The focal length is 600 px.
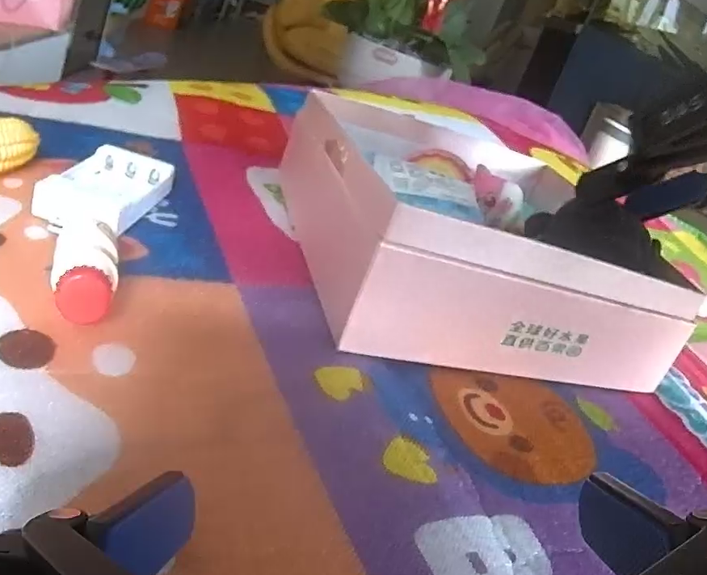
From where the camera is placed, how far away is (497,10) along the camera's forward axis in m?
4.839

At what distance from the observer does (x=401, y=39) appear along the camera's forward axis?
1284mm

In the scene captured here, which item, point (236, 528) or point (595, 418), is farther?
point (595, 418)

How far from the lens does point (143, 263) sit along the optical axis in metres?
0.264

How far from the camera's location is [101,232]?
0.750ft

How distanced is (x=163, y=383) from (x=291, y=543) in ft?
0.243

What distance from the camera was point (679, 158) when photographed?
0.729 feet

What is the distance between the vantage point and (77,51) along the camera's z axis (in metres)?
2.239

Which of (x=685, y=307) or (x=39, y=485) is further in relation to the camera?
(x=685, y=307)

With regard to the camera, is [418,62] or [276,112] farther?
[418,62]

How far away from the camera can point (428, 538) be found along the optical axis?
177 mm

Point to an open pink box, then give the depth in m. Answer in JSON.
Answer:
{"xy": [462, 282], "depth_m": 0.245}

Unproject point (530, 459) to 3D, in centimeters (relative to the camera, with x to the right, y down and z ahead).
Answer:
(7.1, 6.9, 23.0)

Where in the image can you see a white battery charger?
[107, 190]

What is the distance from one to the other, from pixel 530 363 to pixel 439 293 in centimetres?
6.8

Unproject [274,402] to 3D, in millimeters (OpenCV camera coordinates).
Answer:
(-28, 41, 213)

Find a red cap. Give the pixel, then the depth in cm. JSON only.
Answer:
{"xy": [82, 275], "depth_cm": 20.1}

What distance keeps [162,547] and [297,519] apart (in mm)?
64

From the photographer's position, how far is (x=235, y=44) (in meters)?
3.847

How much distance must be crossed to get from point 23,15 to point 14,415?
2220mm
